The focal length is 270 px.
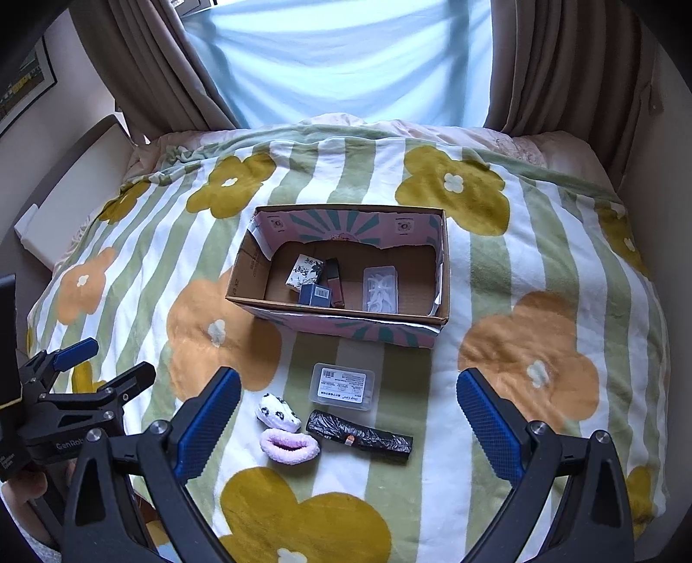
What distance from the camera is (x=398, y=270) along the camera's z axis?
0.436m

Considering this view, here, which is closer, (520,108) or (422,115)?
(520,108)

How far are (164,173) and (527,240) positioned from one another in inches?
44.43

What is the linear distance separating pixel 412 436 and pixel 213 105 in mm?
1175

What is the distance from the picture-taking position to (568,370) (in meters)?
0.311

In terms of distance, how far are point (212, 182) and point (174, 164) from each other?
350 mm

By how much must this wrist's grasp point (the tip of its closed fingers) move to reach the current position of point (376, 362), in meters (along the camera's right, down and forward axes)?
(0.043, 0.062, 0.256)

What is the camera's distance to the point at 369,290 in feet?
1.403

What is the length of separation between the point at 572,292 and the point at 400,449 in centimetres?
37.6

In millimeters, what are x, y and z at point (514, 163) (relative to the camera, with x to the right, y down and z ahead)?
(426, -338, 512)

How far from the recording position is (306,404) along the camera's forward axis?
36.8 centimetres

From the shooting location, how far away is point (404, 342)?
1.233 ft

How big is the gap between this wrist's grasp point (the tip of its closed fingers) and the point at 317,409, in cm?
25.8

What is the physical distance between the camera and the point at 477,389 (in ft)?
0.307

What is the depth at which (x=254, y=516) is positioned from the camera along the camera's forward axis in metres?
0.253

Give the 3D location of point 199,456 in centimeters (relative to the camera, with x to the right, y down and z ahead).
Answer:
(-5.0, 5.5, 6.8)

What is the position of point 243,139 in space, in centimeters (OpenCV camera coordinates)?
(-33.6, -51.0, 71.0)

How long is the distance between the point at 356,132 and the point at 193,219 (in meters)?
0.472

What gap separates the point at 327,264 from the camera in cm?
45.2

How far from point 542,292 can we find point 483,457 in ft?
0.905

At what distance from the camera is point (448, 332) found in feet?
1.287

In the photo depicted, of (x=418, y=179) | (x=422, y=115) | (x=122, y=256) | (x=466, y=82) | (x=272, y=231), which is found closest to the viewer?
(x=272, y=231)

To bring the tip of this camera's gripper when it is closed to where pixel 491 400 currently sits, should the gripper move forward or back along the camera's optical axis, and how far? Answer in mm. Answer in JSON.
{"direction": "back", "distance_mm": 45}

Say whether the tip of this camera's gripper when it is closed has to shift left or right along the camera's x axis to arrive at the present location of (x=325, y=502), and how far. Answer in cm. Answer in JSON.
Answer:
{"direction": "left", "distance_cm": 2.9}

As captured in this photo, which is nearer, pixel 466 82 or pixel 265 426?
pixel 265 426

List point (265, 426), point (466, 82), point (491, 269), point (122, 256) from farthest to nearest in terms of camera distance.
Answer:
point (466, 82), point (122, 256), point (491, 269), point (265, 426)

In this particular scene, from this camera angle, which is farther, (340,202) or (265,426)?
(340,202)
